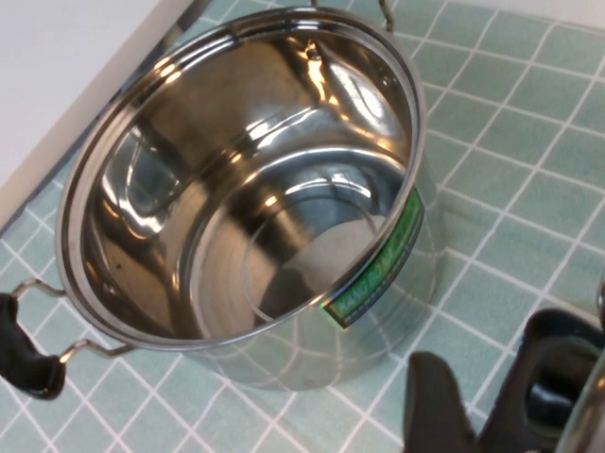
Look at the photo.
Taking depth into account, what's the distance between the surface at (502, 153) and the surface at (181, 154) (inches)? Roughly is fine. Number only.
9

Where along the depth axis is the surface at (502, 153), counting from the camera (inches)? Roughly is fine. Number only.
15

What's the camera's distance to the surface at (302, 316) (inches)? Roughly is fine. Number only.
10

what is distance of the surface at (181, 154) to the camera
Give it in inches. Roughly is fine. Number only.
16

